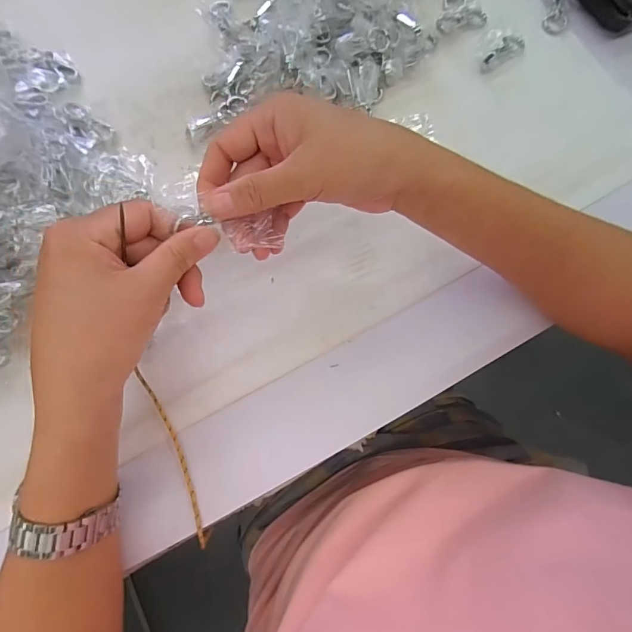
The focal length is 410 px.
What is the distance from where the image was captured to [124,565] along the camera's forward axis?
298 millimetres

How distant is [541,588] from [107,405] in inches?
10.38

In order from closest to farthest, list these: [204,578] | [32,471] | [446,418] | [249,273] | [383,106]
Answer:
[32,471] < [249,273] < [383,106] < [446,418] < [204,578]

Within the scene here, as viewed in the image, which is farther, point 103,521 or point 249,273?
point 249,273

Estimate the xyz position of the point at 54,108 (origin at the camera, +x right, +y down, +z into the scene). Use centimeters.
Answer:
(-25.2, -20.0, 39.6)

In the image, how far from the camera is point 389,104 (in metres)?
0.405

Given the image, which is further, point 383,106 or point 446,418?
point 446,418

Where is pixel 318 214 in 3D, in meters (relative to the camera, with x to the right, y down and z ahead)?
(0.002, -0.092, 0.375)

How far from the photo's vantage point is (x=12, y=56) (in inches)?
16.14

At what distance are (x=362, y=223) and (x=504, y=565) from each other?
27.4 cm

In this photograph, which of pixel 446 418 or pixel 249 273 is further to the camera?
pixel 446 418

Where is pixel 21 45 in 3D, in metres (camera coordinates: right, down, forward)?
(-0.301, -0.276, 0.421)

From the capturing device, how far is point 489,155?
40.3cm

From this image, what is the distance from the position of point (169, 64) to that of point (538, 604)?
0.535m

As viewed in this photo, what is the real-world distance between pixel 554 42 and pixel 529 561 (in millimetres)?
478

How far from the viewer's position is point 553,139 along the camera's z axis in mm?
404

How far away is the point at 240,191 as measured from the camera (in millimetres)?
261

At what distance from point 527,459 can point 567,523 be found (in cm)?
21.6

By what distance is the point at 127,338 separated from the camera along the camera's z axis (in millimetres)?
248

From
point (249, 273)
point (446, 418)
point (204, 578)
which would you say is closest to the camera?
point (249, 273)

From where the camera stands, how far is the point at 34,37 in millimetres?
428

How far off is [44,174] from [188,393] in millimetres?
229

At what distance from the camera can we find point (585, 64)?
0.418 m
